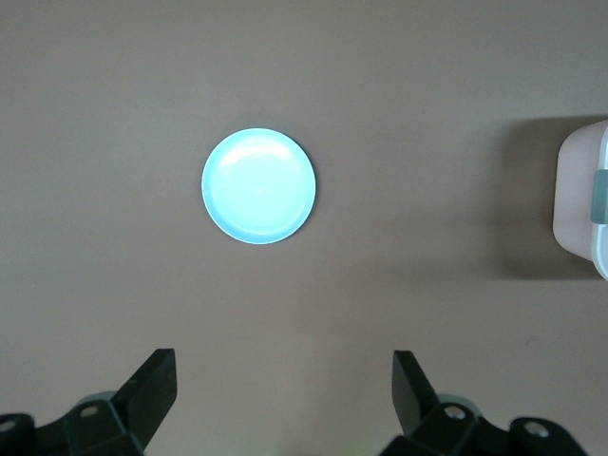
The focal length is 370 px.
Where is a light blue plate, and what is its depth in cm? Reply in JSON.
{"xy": [258, 175], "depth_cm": 60.0}
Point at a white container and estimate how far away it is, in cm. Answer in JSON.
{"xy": [581, 185], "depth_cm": 49.0}
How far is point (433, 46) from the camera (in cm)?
55.9
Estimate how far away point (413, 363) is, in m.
0.137
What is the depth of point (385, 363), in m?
0.646
